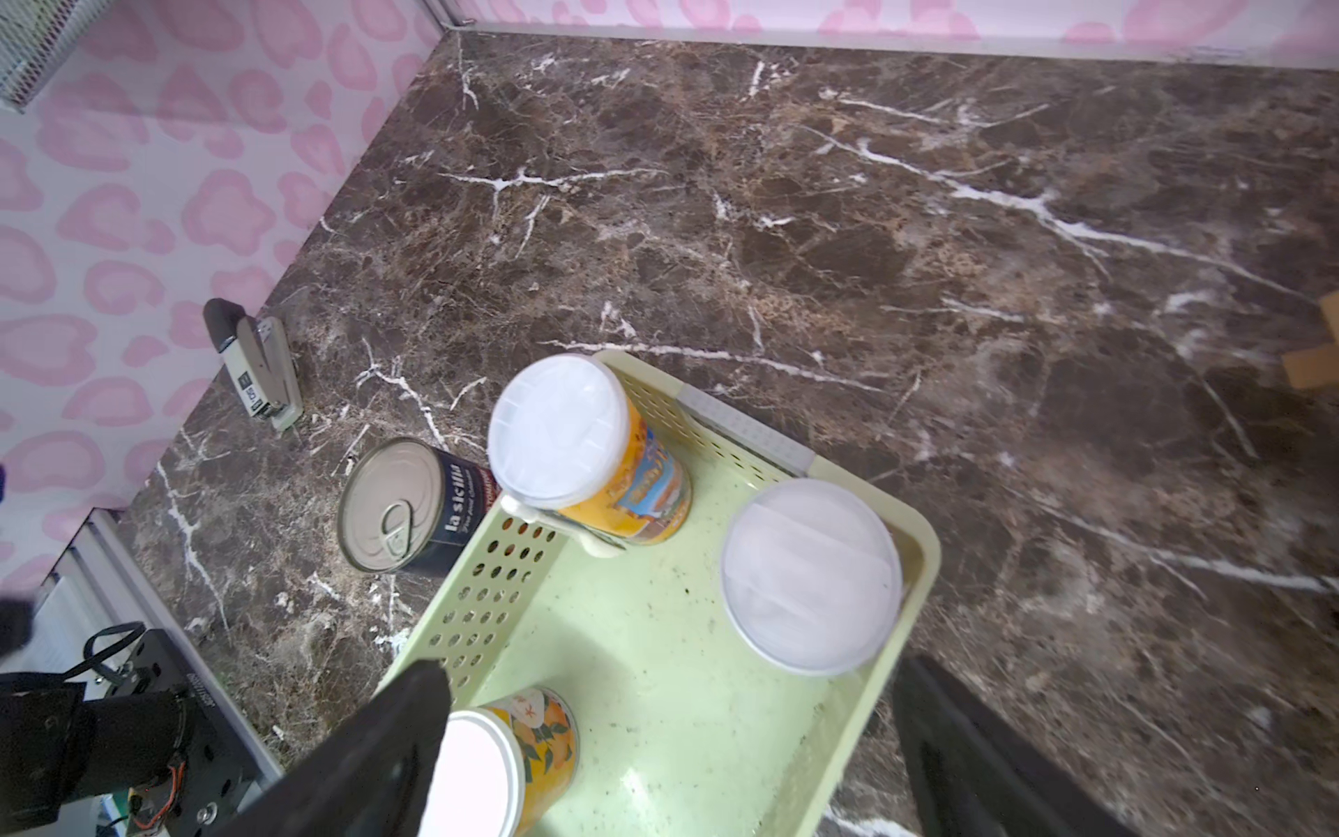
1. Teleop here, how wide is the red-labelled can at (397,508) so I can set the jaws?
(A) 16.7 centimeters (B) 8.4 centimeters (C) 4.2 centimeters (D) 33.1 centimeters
B
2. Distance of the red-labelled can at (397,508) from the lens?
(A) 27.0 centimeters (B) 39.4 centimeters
A
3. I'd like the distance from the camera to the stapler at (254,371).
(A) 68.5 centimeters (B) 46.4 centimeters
B
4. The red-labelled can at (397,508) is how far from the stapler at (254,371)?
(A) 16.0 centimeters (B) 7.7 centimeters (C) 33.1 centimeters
C
